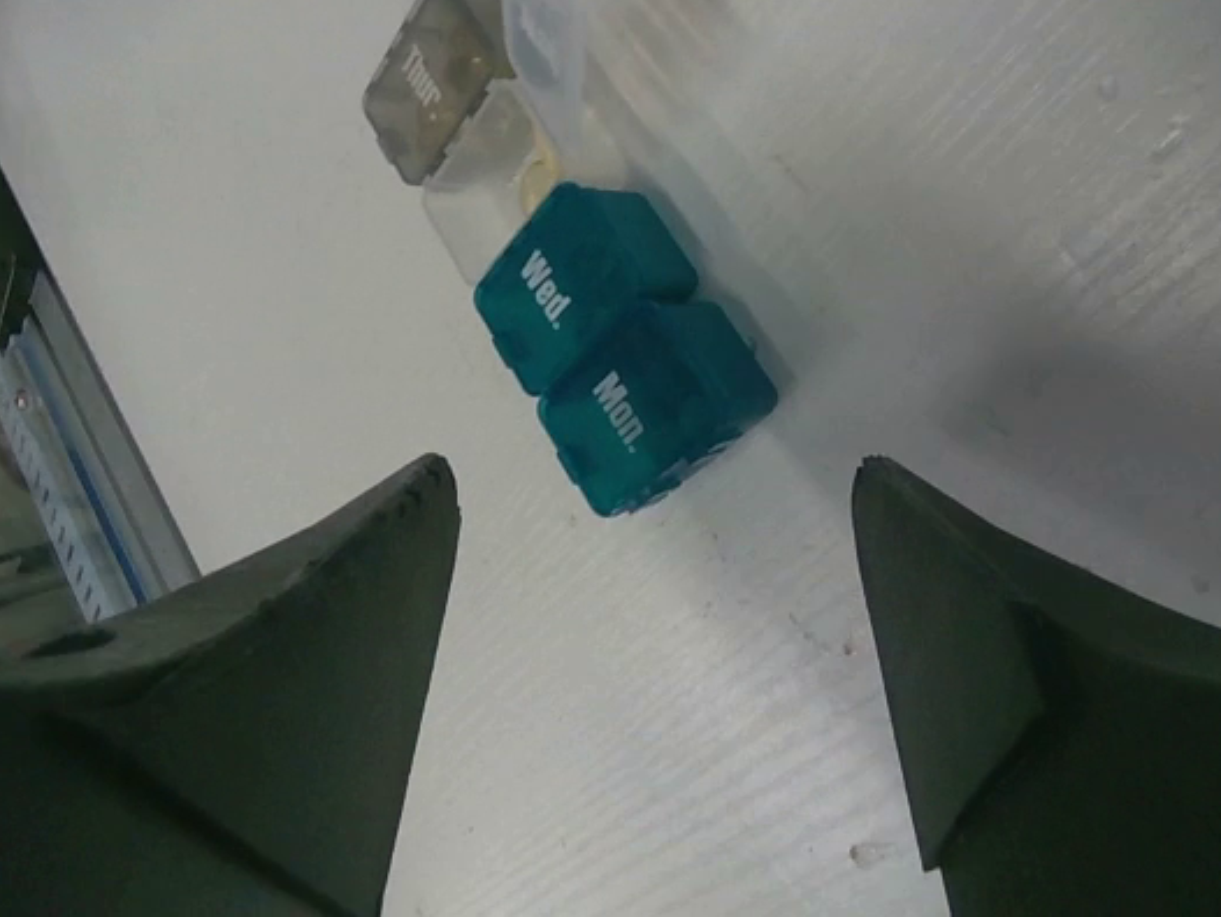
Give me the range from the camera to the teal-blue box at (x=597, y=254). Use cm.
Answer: around 16.9 centimeters
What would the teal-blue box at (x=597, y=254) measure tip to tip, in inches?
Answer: around 1.7 inches
